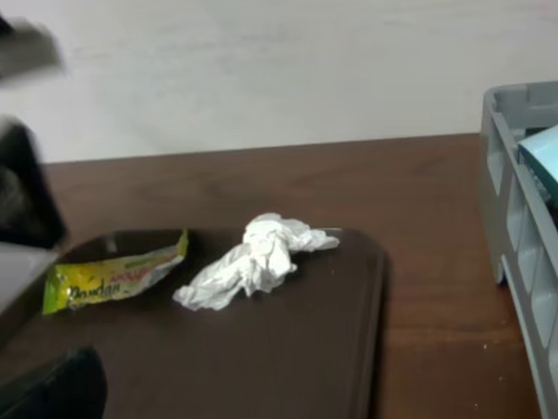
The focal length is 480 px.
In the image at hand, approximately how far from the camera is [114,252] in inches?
18.07

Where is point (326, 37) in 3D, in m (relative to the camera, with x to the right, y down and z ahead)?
(0.056, -0.199, 0.552)

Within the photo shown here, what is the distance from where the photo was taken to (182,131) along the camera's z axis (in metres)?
0.658

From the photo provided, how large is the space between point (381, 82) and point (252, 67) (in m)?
0.157

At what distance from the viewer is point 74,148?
71.2 cm

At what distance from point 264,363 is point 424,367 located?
0.340 feet

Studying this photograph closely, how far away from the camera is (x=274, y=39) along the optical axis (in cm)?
56.7

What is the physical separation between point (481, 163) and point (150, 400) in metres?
0.323

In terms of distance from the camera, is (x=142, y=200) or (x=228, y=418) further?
(x=142, y=200)

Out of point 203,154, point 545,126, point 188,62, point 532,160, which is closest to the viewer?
point 532,160

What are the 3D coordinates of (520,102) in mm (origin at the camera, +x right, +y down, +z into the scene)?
(215, -95, 406)

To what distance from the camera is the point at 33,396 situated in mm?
78

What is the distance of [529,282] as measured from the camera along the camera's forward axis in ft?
0.829

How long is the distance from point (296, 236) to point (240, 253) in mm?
48

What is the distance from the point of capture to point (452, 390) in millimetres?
273

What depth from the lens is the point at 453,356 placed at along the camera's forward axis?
0.294 metres

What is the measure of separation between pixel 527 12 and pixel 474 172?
0.606 ft

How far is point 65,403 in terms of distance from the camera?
0.285 ft

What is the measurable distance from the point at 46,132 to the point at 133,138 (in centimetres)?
12.9

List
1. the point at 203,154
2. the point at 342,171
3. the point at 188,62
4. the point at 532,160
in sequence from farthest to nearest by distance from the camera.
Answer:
the point at 203,154
the point at 188,62
the point at 342,171
the point at 532,160

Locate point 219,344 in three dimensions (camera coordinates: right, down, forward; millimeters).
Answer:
(-40, 94, 344)

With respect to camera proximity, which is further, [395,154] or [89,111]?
[89,111]

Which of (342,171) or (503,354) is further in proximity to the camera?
(342,171)
